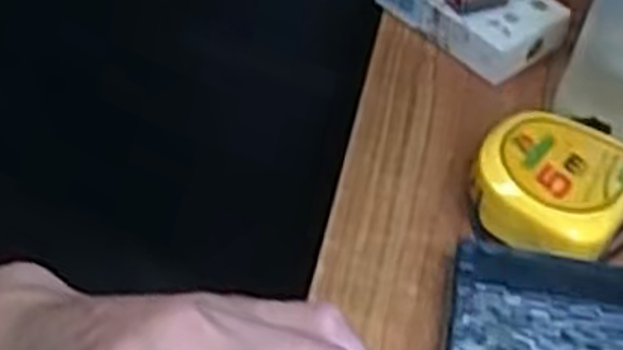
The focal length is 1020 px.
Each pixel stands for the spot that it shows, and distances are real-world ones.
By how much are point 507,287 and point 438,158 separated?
0.298ft

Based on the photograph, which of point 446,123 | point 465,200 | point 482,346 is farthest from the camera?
point 446,123

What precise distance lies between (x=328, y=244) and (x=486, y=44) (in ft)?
0.51

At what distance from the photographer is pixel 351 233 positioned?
0.44m

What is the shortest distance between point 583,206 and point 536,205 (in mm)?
19

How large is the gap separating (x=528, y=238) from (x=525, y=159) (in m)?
0.04

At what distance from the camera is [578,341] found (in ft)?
1.33

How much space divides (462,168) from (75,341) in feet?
0.72

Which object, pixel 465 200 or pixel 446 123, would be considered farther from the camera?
pixel 446 123

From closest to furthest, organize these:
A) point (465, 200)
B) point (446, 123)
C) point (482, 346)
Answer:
1. point (482, 346)
2. point (465, 200)
3. point (446, 123)

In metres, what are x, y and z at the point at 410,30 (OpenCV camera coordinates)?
(0.054, -0.079, 0.558)

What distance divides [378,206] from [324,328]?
13.4 cm

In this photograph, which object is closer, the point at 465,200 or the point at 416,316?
the point at 416,316

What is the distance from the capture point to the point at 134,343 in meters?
0.30

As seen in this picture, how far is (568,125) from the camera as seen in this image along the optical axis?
1.479 feet

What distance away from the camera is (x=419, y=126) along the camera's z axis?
0.51 m

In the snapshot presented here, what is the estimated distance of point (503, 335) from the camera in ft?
1.32

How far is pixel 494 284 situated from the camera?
41.6cm

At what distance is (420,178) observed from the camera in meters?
0.47

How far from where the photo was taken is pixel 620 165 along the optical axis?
0.44 meters

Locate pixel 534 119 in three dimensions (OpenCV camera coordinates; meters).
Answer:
(0.101, -0.025, 0.454)

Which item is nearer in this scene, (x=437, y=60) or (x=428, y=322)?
(x=428, y=322)

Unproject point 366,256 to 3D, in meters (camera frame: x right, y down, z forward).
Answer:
(0.024, 0.035, 0.437)
